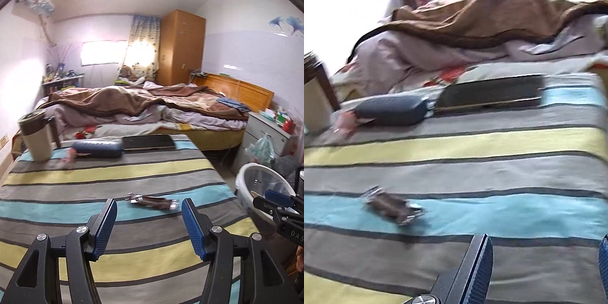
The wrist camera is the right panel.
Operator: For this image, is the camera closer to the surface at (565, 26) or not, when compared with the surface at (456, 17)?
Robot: yes
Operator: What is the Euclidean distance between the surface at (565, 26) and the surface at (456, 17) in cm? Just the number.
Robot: 33.8
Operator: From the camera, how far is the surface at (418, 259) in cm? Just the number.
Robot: 23.3
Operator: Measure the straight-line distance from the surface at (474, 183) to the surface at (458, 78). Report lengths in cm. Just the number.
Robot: 61.4
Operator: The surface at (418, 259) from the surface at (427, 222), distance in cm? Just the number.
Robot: 3.9
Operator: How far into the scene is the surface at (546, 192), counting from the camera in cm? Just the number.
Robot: 24.3
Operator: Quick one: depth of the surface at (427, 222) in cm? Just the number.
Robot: 26.4
